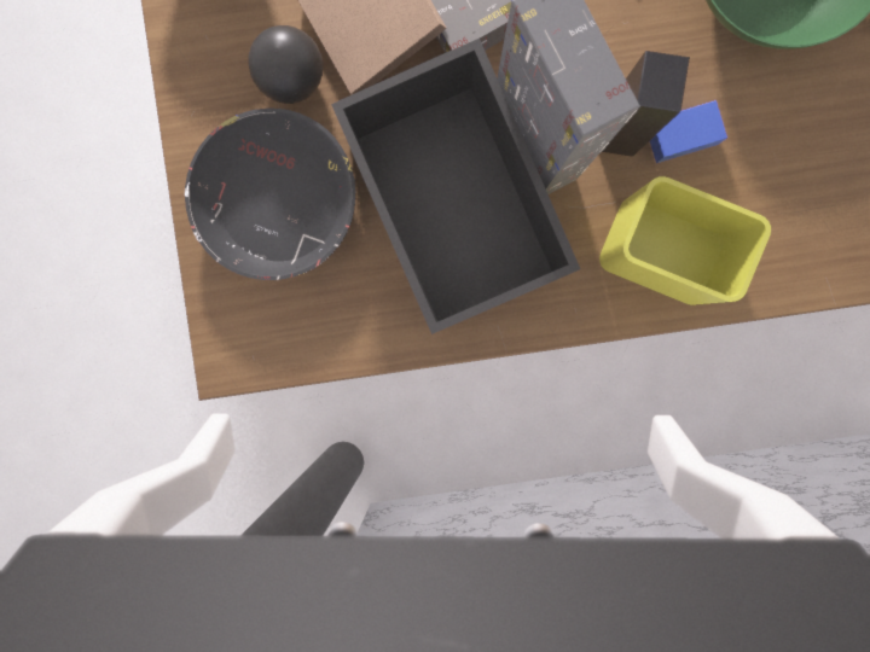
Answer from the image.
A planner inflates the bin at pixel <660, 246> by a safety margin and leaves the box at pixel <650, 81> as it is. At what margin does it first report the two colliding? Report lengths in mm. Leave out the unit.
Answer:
33
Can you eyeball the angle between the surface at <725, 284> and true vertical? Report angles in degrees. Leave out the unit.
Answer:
0
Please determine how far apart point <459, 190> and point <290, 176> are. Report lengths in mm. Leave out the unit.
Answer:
138
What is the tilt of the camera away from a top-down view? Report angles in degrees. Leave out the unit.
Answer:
1
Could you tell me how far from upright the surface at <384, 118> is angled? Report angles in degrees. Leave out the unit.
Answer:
0
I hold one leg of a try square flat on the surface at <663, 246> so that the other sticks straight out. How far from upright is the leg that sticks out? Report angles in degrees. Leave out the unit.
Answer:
0
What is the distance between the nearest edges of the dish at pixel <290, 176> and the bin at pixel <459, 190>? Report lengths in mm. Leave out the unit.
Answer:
6
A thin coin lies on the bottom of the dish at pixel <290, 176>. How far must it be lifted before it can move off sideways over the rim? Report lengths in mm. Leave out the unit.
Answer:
27
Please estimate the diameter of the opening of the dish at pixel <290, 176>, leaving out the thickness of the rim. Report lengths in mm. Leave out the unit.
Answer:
128
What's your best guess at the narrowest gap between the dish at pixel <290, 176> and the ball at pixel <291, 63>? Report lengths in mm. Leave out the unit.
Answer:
6
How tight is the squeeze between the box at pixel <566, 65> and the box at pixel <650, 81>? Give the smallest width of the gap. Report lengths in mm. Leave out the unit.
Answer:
25
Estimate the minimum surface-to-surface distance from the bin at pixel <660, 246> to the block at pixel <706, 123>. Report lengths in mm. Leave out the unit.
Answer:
31
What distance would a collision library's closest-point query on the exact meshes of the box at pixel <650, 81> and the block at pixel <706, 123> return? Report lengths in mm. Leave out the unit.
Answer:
6
